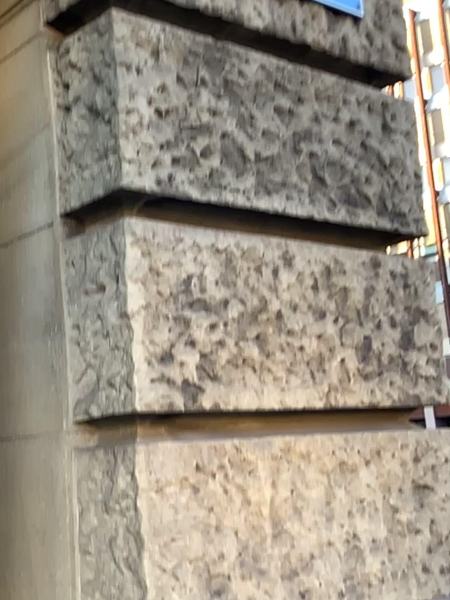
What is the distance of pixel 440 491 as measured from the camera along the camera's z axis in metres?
2.68

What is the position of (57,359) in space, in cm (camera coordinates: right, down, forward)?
(-39, 14, 219)

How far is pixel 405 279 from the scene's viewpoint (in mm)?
2727

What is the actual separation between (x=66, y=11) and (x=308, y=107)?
72cm

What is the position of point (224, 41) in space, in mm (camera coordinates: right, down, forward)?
(0, -673, 2412)

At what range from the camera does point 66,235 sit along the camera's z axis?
7.34ft

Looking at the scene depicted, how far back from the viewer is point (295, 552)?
2.25 metres

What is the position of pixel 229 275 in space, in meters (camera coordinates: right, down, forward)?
(0.01, -0.06, 2.26)

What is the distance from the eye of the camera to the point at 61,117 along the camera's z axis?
2.27 meters

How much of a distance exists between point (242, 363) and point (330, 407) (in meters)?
0.34

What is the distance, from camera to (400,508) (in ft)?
8.34

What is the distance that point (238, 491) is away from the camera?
2163mm

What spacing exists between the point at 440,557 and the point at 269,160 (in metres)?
1.19

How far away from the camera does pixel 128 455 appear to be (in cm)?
202

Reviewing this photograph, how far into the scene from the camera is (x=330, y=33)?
2682 mm
